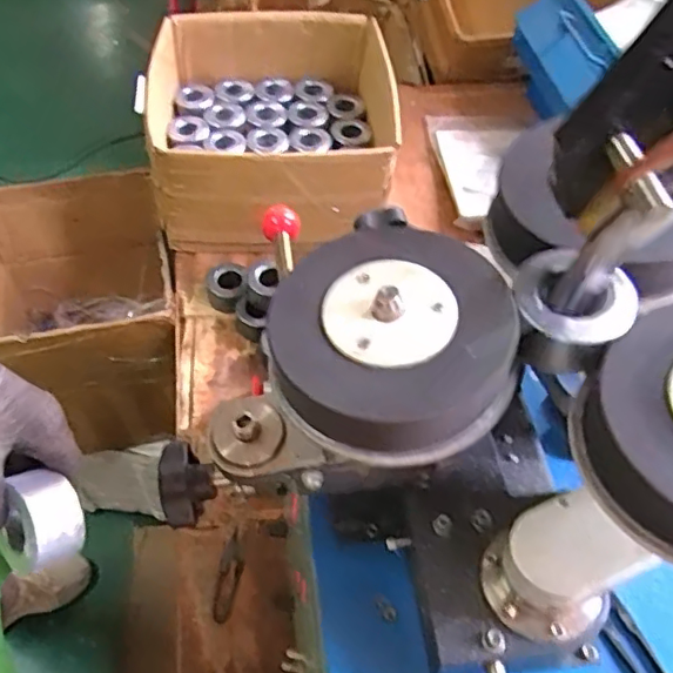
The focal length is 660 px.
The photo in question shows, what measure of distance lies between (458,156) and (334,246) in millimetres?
783

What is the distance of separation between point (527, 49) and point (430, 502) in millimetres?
905

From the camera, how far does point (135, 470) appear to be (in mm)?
1155

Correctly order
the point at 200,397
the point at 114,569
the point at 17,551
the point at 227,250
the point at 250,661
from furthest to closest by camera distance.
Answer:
the point at 114,569
the point at 227,250
the point at 200,397
the point at 250,661
the point at 17,551

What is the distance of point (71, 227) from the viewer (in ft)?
3.785

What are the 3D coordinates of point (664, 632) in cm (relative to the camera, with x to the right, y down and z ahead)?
(22.3, 20.3, 46.9)

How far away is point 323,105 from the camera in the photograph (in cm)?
104.7

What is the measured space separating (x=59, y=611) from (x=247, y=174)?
0.921 metres

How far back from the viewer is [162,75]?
3.275ft

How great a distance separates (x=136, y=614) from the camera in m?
1.236

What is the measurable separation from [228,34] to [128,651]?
109.5cm

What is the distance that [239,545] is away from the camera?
69.0 cm

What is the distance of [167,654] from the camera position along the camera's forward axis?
119.7 cm

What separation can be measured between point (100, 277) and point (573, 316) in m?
0.992

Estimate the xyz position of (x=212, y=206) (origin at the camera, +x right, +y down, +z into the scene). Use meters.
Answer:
(-0.167, -0.173, 0.879)

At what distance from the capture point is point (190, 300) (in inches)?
35.20

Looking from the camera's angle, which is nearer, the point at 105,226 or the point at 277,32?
the point at 277,32

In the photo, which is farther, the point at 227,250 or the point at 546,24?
the point at 546,24

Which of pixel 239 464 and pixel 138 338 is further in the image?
pixel 138 338

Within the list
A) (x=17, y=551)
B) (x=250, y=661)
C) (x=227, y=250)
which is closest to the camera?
(x=17, y=551)

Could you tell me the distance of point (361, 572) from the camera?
1.643ft

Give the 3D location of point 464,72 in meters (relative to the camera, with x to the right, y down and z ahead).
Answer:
(0.234, -0.490, 1.282)

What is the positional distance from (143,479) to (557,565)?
91.6 cm
